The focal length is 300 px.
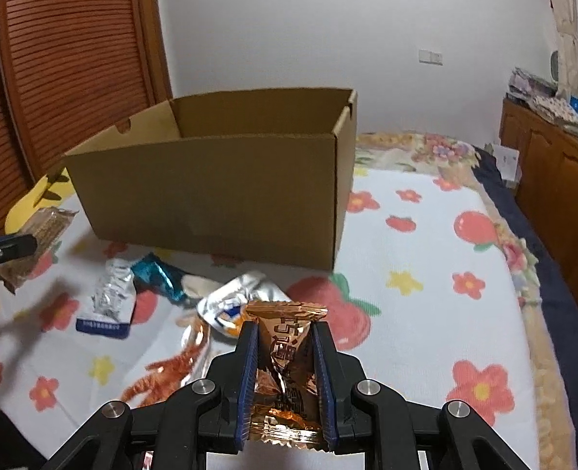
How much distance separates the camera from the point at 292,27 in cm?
171.9

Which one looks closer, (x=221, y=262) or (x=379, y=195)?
(x=221, y=262)

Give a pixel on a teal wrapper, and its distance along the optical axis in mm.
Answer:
(158,277), 250 mm

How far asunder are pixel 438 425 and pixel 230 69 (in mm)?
2383

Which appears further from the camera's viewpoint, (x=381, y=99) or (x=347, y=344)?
(x=381, y=99)

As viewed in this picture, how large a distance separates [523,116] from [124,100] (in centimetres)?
220.9

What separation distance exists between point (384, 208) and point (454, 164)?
100.7 cm

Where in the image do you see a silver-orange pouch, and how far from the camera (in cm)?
(233, 303), 21.9 cm

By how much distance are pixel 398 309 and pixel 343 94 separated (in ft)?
0.975

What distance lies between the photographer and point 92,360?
0.190 meters

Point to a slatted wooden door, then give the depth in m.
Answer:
[64,54], 0.669 m

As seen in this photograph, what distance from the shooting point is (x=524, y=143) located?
54.34 inches

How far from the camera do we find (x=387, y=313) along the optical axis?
221 millimetres

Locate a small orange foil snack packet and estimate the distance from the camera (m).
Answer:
(286, 369), 0.108 m

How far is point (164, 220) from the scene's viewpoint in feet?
0.917

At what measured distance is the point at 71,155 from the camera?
25.6 centimetres

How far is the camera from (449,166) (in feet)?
3.593

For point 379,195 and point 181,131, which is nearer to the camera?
point 379,195

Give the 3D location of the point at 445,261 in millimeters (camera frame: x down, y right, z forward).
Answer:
(24, 154, 263)

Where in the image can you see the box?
(214,195)

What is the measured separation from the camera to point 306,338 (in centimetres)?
11.5

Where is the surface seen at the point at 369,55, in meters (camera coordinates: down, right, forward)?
(-1.240, 0.551, 1.728)
